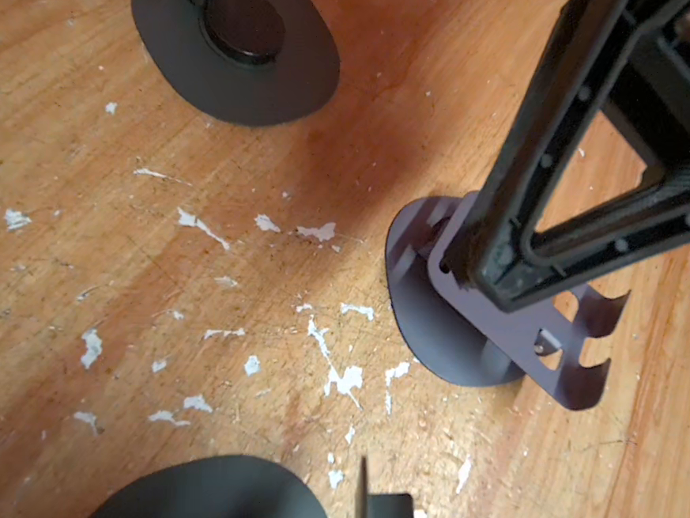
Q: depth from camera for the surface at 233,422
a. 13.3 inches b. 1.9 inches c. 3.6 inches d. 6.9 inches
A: d. 6.9 inches
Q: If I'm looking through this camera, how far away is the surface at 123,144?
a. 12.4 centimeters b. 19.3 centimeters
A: b. 19.3 centimeters
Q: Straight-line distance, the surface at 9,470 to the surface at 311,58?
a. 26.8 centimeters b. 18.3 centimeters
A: b. 18.3 centimeters
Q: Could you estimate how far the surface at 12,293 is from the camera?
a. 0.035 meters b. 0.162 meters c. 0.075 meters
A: b. 0.162 meters
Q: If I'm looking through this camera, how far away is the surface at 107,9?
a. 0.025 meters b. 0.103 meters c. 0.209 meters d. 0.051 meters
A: c. 0.209 meters
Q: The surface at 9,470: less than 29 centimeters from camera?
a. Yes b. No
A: a. Yes
